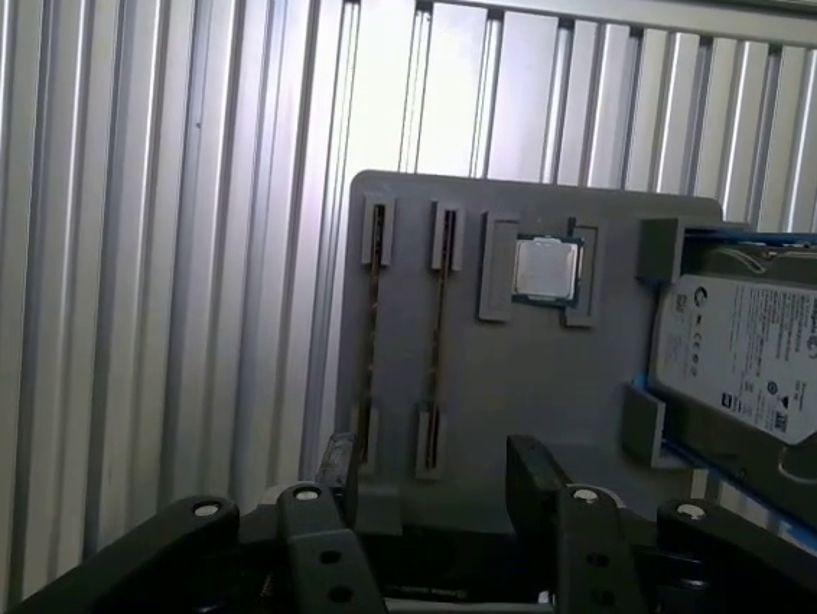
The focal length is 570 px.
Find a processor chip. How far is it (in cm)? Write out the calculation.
Position in the image: (547, 269)
Opposite edges: (544, 301), (549, 237)
Size in the image = √((549 - 544)² + (301 - 237)²) = 64 px
True size ≈ 3.4 cm
Depth = focal length × true size / size in the image = 570 × 3.4 / 64 = 30.3 cm
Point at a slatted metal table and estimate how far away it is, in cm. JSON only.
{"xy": [145, 210], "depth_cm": 30.8}
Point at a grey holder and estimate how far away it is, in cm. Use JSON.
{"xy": [534, 370], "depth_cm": 31.4}
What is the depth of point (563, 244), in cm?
29.9
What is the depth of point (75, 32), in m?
0.30
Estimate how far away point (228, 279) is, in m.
0.31
